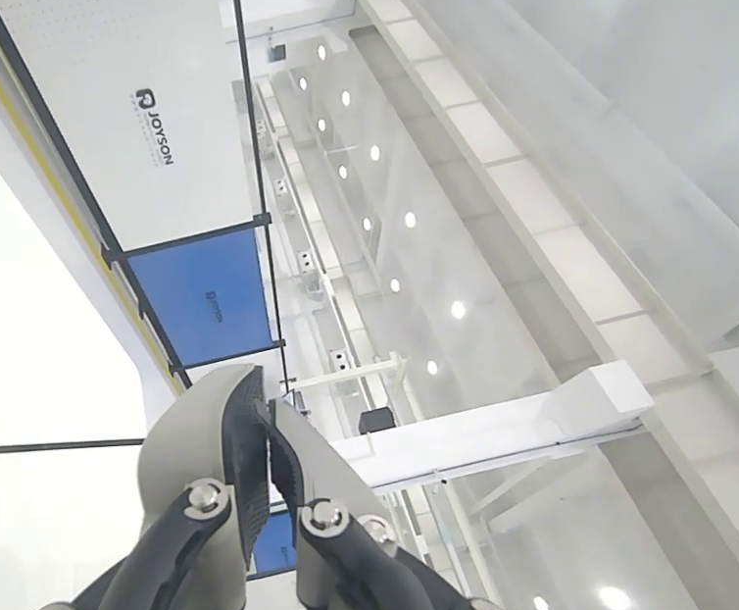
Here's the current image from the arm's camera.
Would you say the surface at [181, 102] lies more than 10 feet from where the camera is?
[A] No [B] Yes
A
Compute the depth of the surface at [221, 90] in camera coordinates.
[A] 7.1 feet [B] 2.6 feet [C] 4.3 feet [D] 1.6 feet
A
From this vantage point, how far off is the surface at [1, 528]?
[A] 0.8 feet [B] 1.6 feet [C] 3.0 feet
A
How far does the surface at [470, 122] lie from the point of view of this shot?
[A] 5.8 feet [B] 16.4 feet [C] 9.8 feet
B
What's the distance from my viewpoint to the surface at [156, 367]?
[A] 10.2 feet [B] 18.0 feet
A
